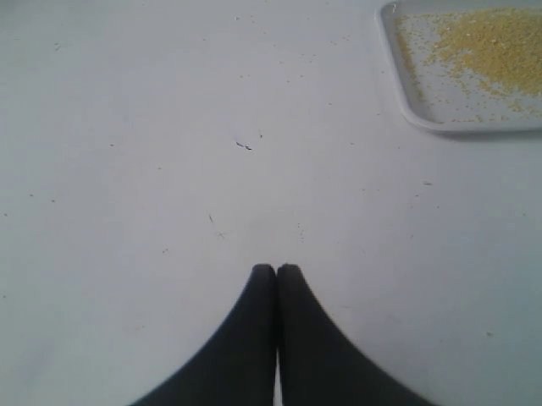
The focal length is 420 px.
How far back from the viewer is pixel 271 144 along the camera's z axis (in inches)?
12.43

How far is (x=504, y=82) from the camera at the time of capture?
337 mm

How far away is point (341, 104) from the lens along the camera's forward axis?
1.118ft

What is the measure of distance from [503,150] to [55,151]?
0.333 metres

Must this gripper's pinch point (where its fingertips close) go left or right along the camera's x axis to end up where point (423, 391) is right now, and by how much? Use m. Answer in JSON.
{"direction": "right", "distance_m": 0.070}

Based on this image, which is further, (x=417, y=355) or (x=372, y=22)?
(x=372, y=22)

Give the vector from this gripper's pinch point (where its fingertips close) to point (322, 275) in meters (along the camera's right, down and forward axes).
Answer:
(0.028, 0.021, 0.121)

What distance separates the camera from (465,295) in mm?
226

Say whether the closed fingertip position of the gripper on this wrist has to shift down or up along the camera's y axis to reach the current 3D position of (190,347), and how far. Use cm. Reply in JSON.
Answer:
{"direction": "down", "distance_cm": 5.4}

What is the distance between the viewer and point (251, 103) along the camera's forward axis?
35.1 cm

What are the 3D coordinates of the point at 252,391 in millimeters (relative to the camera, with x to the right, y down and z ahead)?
(-3, 30, 62)

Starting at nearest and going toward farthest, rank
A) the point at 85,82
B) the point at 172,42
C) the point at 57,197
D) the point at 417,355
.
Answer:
the point at 417,355 → the point at 57,197 → the point at 85,82 → the point at 172,42

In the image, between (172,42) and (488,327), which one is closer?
(488,327)

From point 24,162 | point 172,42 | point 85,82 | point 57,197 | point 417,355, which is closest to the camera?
point 417,355

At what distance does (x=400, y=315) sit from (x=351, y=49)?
0.849 feet

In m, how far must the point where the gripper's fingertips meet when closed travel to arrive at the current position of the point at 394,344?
0.121

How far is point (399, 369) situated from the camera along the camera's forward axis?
0.204 meters

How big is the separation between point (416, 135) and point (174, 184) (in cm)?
18.1

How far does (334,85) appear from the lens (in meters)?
0.358

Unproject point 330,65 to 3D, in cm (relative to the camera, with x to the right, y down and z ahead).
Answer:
(5.5, -10.8, 37.8)

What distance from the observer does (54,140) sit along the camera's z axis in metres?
0.337

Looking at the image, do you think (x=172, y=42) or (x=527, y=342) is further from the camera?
(x=172, y=42)

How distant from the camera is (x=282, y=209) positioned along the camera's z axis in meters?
0.274

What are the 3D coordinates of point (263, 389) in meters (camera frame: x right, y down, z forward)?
(-0.001, 0.031, 0.063)

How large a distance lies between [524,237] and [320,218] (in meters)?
0.119

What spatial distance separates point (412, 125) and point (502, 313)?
0.492 ft

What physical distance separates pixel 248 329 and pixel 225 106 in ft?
0.938
